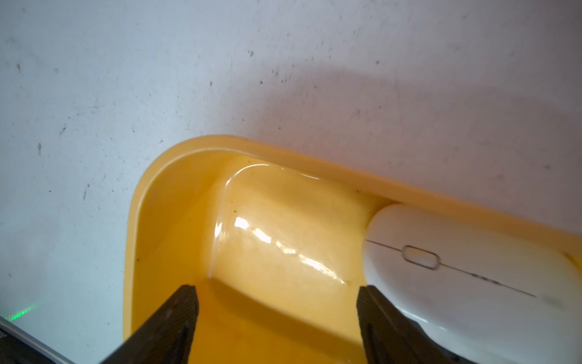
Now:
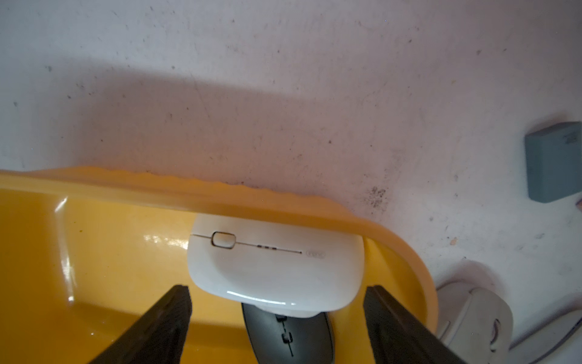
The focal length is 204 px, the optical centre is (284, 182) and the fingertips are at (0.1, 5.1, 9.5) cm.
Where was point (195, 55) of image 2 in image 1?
[405, 51]
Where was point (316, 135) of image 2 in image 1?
[528, 156]
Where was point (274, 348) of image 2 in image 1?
out of view
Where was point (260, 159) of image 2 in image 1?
[448, 172]
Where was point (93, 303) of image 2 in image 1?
[224, 282]
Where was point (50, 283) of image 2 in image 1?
[198, 254]
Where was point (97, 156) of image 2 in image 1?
[271, 143]
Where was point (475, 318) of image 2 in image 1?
out of view
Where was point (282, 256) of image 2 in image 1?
[507, 294]
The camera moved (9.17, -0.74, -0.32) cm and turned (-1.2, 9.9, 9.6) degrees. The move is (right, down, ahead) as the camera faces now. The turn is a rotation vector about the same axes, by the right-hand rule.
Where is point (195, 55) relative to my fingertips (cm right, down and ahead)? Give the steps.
In image 1: (405, 51)
Lens distortion: small
With the camera's turn undone = (405, 51) rotated by (1.2, -9.9, -9.6) degrees = (341, 40)
Parallax in x = 341 - 195 = 146 px
Pixels from centre = 341 - 284 = 57 px
Depth = (focal length * move right - pixels from centre * move ahead) / parallax = (204 * 9.17 - 57 * (-0.32)) / 146 = (1870.68 - (-18.24)) / 146 = 1888.92 / 146 = 12.9 cm
Right of the camera: about -5.7 cm
Down from the camera: about -7.5 cm
Offset = (right, down, depth) - fingertips = (-5.7, -7.5, 12.9) - (0.1, 5.1, 9.5) = (-5.8, -12.6, 3.4) cm
Would closing now pinch that exact spot? no
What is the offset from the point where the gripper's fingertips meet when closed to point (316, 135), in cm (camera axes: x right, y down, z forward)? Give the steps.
In image 1: (528, 156)
Lens distortion: small
With the camera's turn undone = (528, 156) rotated by (1.2, -9.9, -9.6) degrees = (451, 125)
Parallax in x = 451 - 316 = 135 px
Pixels from centre = 451 - 284 = 167 px
Depth = (focal length * move right - pixels from centre * move ahead) / parallax = (204 * 9.17 - 167 * (-0.32)) / 135 = (1870.68 - (-53.44)) / 135 = 1924.12 / 135 = 14.3 cm
Right of the camera: about 2.2 cm
Down from the camera: about -3.0 cm
Offset = (right, down, depth) - fingertips = (2.2, -3.0, 14.3) - (0.1, 5.1, 9.5) = (2.1, -8.1, 4.8) cm
Would closing now pinch that exact spot? no
